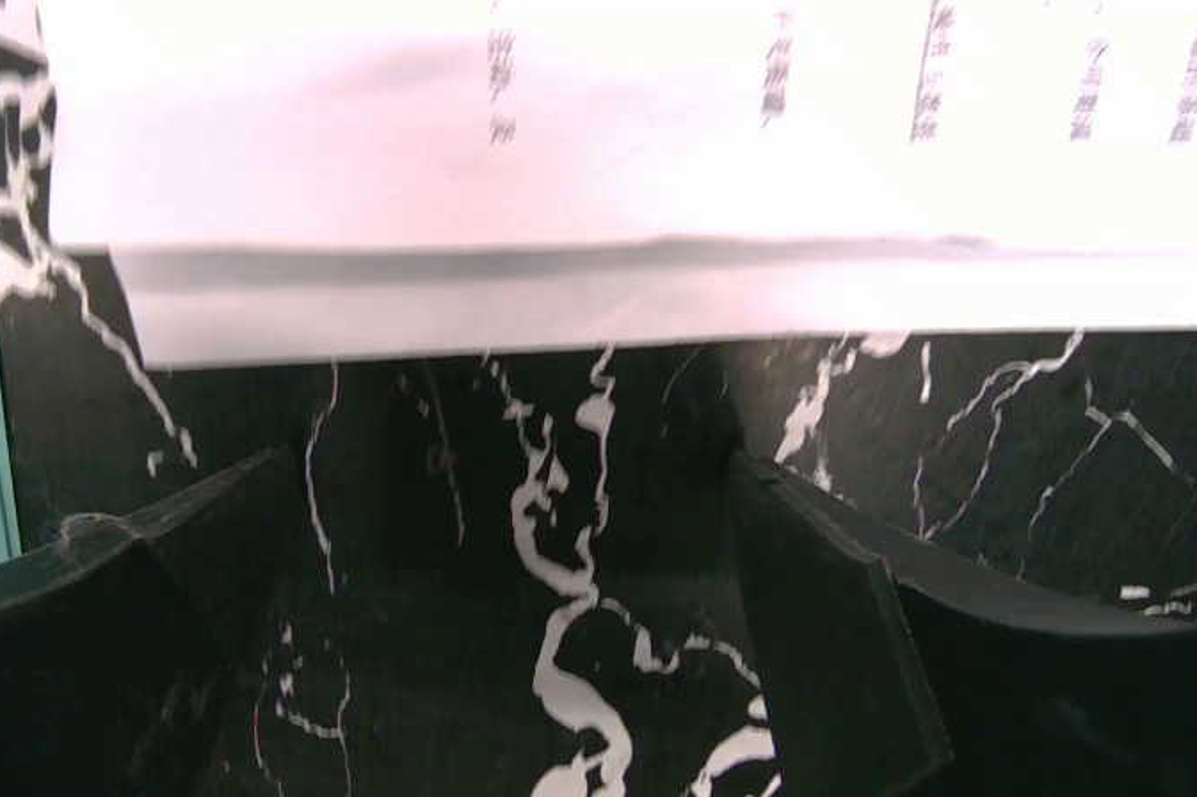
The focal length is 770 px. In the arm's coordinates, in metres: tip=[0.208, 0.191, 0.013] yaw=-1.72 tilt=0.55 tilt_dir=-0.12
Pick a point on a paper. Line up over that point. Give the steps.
Paper: pixel (379, 95)
Going straight down, the gripper lands at: (505, 462)
Error right in the picture ≈ -0.019 m
Error up in the picture ≈ 0.069 m
Picture right, in the arm's axes = (cos(yaw), sin(yaw)) = (cos(-1.72), sin(-1.72)) = (-0.149, -0.989)
Picture up, in the arm's axes = (-sin(yaw), cos(yaw)) = (0.989, -0.149)
Move = error right × picture right + error up × picture up = -0.019 × (-0.149, -0.989) + 0.069 × (0.989, -0.149) = (0.071, 0.009) m
New position = tip + move = (0.208, 0.191) + (0.071, 0.009) = (0.279, 0.200) m
Distance to move = √(0.071² + 0.009²) = 0.072 m
Lined up already (within 0.02 m)? 0.072 ≥ 0.02, so no
